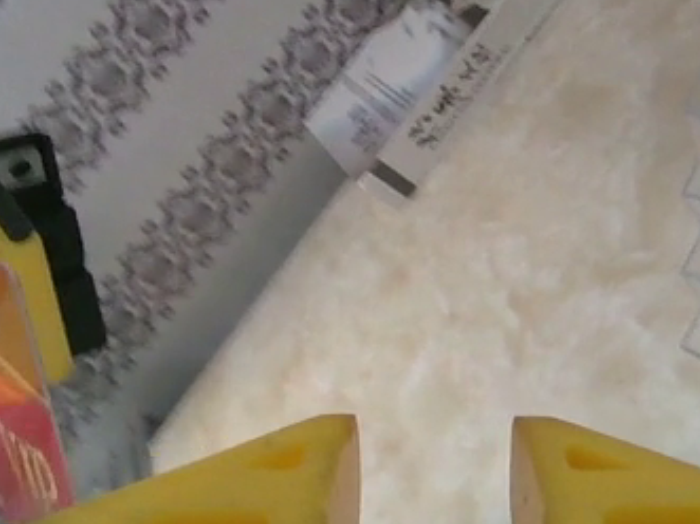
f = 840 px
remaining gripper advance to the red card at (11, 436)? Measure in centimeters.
3.6 cm
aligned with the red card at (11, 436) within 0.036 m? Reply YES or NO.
NO
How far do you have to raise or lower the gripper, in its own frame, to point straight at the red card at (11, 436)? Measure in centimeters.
3.3 cm down
